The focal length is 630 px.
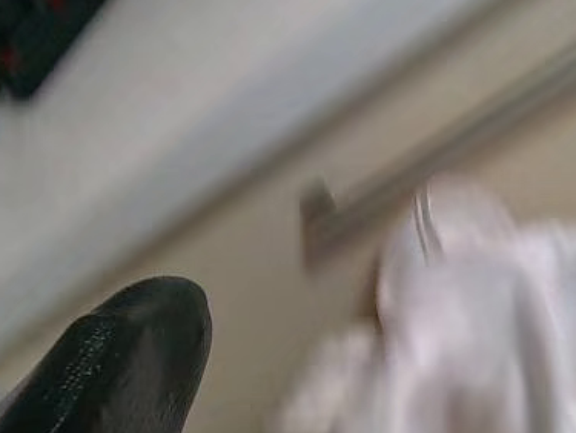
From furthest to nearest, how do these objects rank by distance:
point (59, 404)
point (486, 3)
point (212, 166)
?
point (212, 166) > point (486, 3) > point (59, 404)

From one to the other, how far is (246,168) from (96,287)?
9.9cm

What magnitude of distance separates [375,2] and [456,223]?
11.1cm

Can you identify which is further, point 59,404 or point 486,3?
point 486,3

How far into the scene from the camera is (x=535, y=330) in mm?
219

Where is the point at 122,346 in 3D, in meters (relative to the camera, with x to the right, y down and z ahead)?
(-0.019, 0.015, 0.073)

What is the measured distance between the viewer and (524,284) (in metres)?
0.242

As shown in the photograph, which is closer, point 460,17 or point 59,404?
point 59,404

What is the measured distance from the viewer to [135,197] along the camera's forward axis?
0.959ft

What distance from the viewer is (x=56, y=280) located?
308mm

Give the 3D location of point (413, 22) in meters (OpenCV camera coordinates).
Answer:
(0.048, -0.074, 0.237)

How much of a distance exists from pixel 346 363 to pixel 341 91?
0.147 m

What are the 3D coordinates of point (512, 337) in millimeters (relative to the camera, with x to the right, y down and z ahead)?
(83, 45, 224)

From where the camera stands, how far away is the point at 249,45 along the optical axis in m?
0.285

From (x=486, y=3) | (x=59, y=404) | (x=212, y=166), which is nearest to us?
(x=59, y=404)

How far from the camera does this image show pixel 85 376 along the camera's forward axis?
6.8cm

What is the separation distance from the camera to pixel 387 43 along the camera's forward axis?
9.52 inches

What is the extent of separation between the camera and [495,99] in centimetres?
25.7

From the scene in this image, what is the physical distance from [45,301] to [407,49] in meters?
0.205

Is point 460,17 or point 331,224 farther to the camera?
point 331,224

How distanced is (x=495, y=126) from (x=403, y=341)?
0.333ft

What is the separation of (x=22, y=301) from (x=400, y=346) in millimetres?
189

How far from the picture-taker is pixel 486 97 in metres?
0.256
